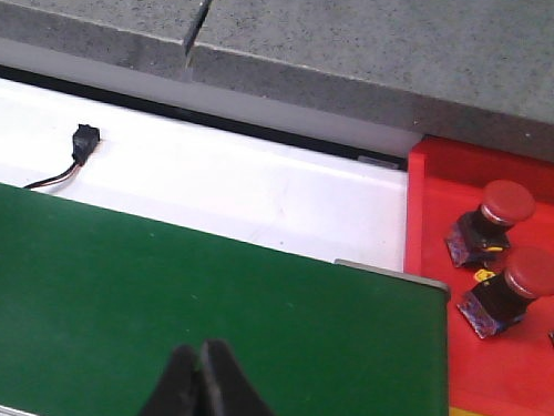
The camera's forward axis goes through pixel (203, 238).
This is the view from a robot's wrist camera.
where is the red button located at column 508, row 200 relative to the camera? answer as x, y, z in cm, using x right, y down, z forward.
(22.0, -2.7, 39.5)
